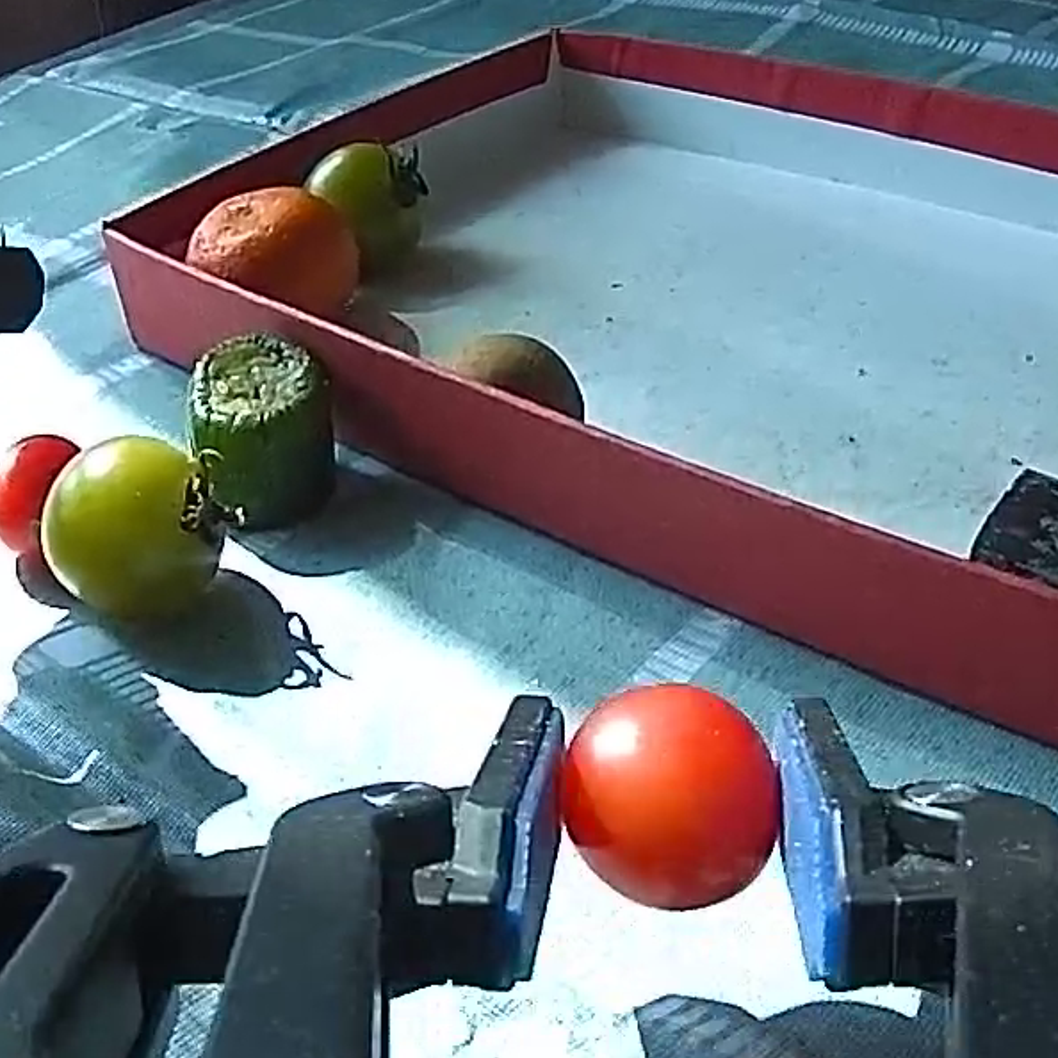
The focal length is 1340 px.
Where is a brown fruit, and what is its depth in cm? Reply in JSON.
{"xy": [513, 371], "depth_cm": 26.2}
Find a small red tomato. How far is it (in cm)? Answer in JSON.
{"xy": [32, 487], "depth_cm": 24.7}
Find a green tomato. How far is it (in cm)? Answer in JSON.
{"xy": [130, 522], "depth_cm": 22.7}
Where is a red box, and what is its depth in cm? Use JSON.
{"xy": [772, 599], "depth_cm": 22.4}
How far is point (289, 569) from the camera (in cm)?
25.3
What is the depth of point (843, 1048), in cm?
15.9
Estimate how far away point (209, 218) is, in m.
0.322
